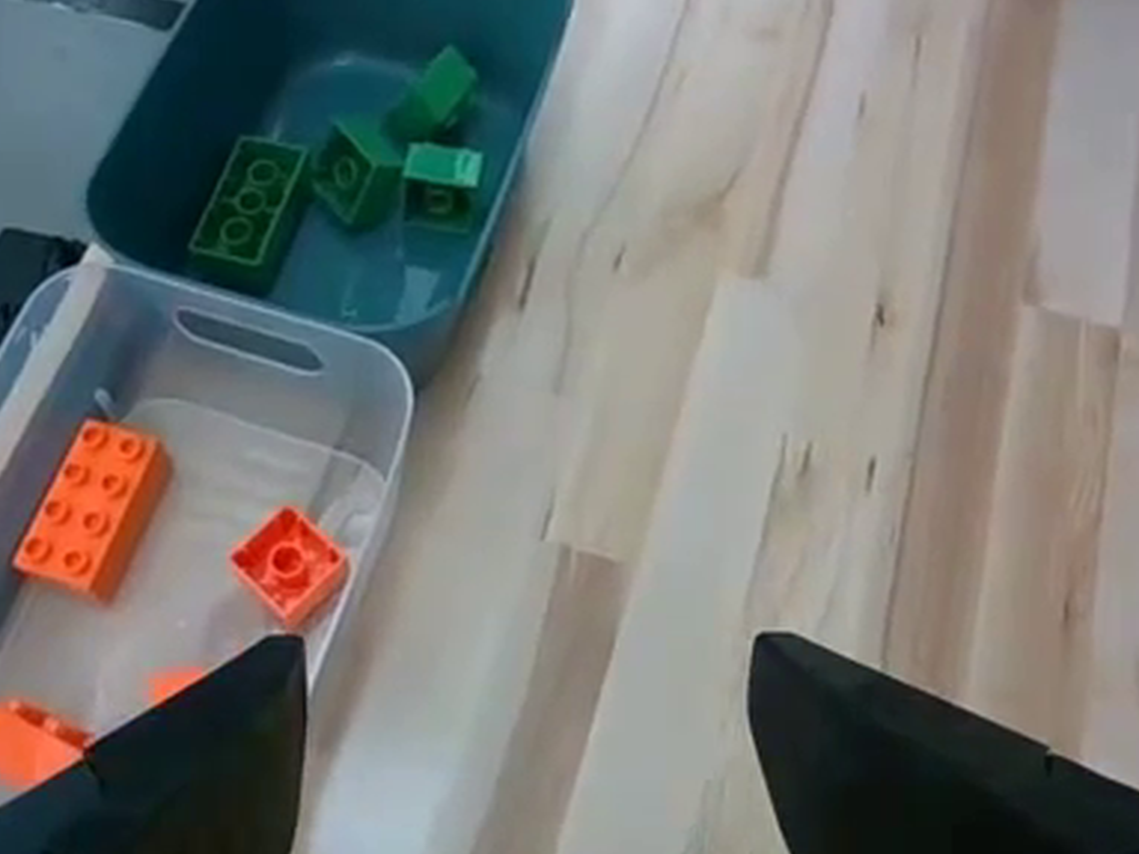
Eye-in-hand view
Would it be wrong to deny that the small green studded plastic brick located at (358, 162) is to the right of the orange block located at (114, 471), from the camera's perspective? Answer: Yes.
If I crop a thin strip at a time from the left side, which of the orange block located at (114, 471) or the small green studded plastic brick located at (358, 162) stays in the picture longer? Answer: The small green studded plastic brick.
